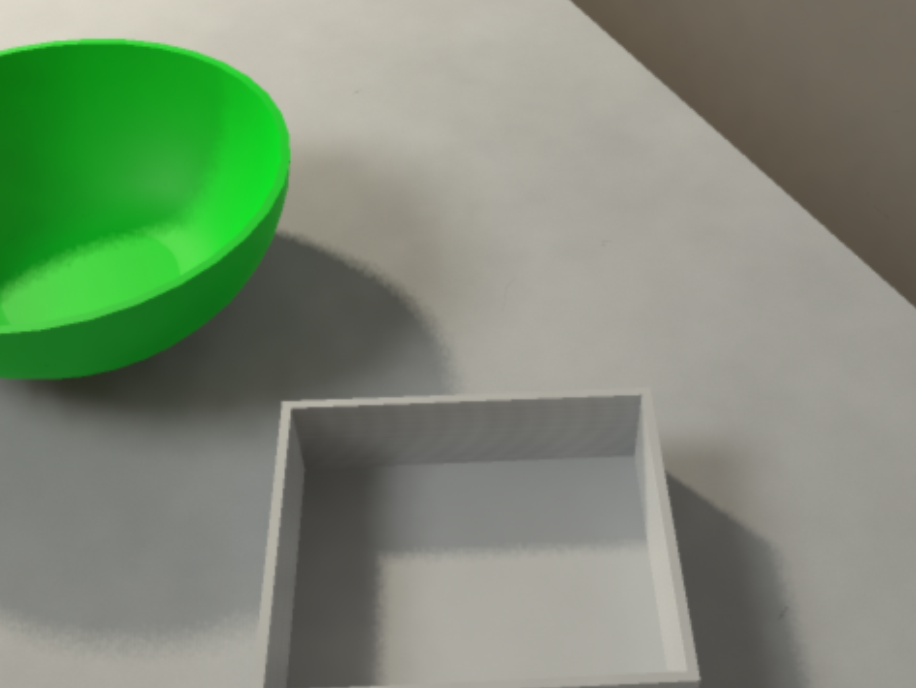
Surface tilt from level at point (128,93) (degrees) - 67°
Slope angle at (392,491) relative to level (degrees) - 0°
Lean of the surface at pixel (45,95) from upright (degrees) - 23°
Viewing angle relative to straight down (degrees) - 46°
